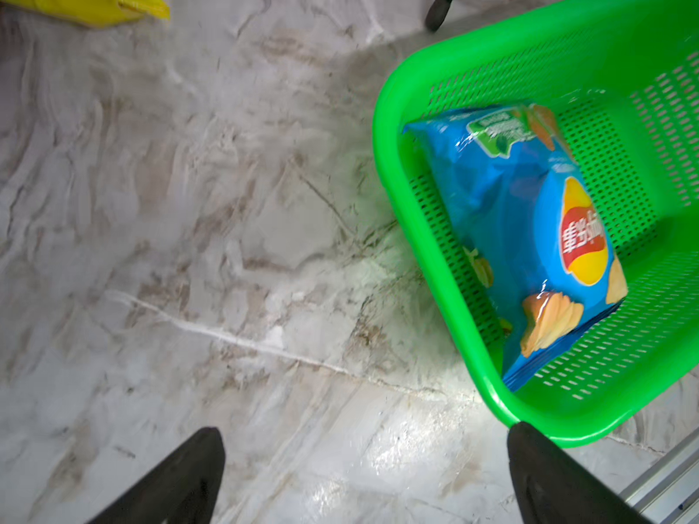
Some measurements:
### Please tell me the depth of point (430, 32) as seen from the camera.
It's roughly 31.7 cm from the lens.

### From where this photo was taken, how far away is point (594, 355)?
Approximately 22.7 cm.

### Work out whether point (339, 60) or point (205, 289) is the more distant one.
It's point (339, 60).

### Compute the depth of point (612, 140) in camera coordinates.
About 32.8 cm.

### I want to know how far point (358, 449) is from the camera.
It's 24.8 cm away.

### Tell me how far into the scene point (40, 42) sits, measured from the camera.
Approximately 26.2 cm.

